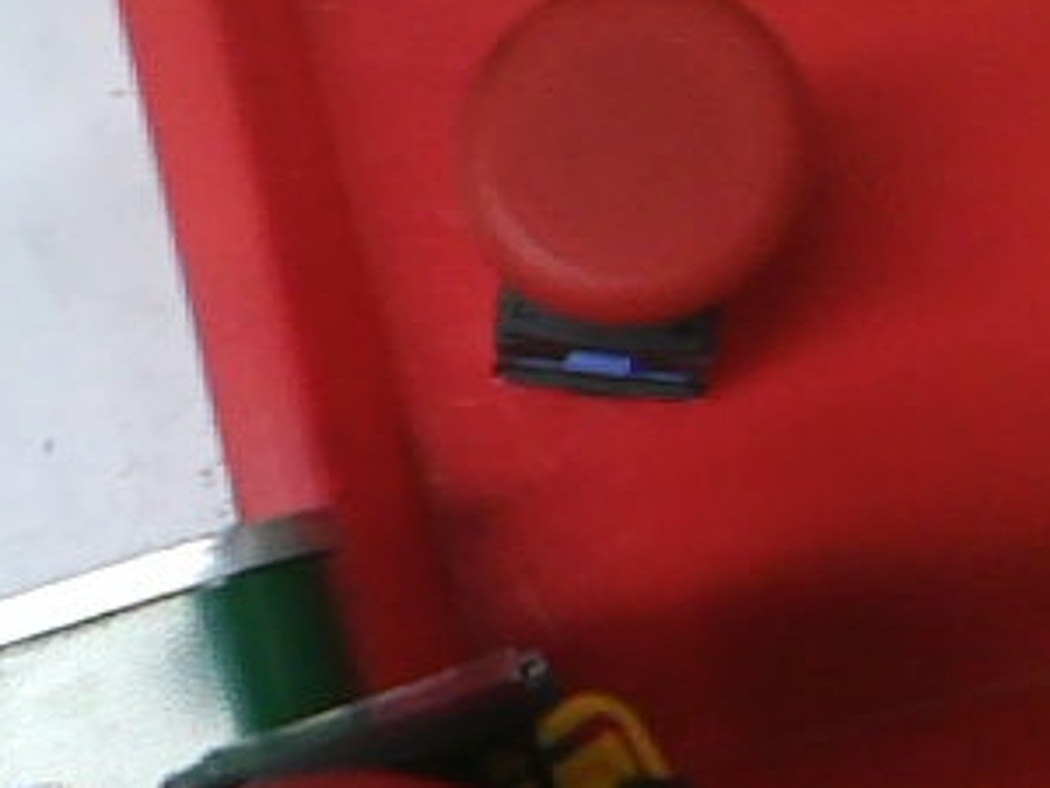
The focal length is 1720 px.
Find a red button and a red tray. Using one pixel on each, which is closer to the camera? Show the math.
Red button: at (642, 106), depth ≈ 18.6 cm
Red tray: at (1037, 579), depth ≈ 24.4 cm
Depths: 18.6 < 24.4
Answer: red button
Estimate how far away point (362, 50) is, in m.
0.27
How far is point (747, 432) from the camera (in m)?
0.25
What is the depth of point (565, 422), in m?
0.26
